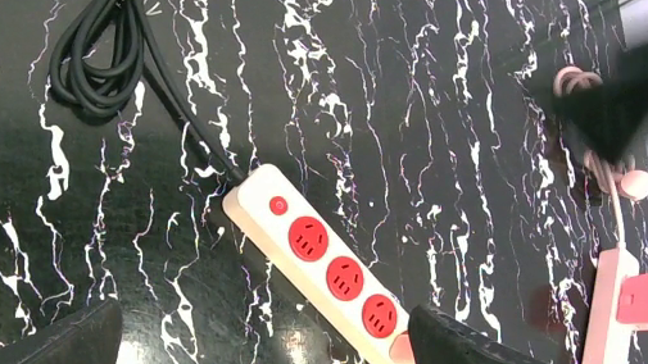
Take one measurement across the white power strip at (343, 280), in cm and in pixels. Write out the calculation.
Physical span ≈ 5.1 cm
Edge pixels: (315, 307), (361, 264)
Apparent span = √((361 - 315)² + (307 - 264)²) = 63 px
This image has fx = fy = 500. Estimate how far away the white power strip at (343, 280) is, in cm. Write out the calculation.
Depth = focal length × physical span / apparent span = 500 × 5.1 / 63 = 40.5 cm
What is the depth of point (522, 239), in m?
0.567
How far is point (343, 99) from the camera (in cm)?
47.3
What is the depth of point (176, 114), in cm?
38.9
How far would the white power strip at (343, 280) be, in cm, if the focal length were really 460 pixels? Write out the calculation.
Depth = focal length × physical span / apparent span = 460 × 5.1 / 63 = 37.2 cm
